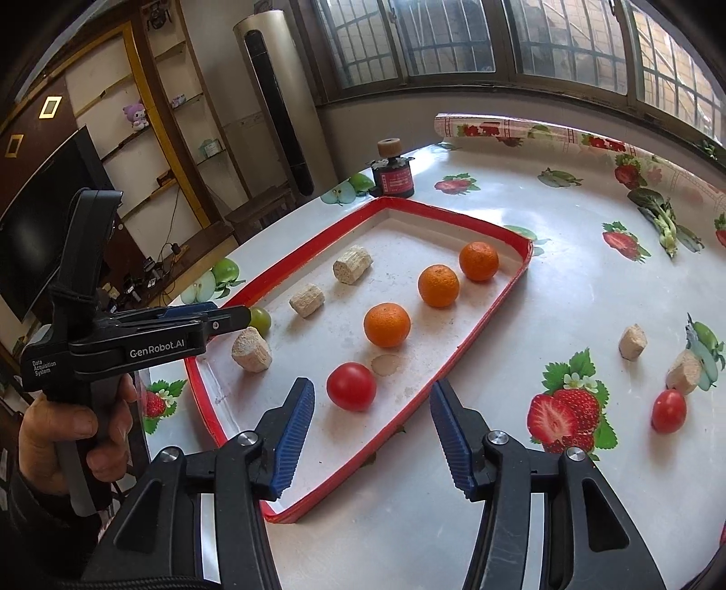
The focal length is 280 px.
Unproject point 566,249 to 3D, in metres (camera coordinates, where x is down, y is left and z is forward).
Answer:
(-0.070, -0.216, 0.247)

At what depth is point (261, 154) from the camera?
5.764 feet

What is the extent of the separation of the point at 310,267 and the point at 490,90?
1.300 meters

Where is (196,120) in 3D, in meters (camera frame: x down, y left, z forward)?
(-1.317, 1.195, 1.291)

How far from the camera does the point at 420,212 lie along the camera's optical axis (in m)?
0.311

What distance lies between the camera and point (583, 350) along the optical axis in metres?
0.170

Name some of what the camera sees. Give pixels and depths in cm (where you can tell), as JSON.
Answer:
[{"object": "loose tomato", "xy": [668, 411]}, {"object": "tray", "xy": [480, 324], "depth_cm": 17.7}]

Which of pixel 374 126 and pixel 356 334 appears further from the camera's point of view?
pixel 374 126

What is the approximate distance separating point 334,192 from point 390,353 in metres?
0.312

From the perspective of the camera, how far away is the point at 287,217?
1.268ft

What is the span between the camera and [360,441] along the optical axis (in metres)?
0.171

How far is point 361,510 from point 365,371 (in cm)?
9.2

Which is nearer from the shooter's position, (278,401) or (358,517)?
(358,517)

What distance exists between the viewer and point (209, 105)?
1238 millimetres

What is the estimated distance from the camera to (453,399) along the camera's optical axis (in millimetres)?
100

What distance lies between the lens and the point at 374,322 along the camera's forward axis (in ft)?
0.658

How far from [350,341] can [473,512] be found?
6.27 inches

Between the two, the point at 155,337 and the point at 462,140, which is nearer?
the point at 155,337
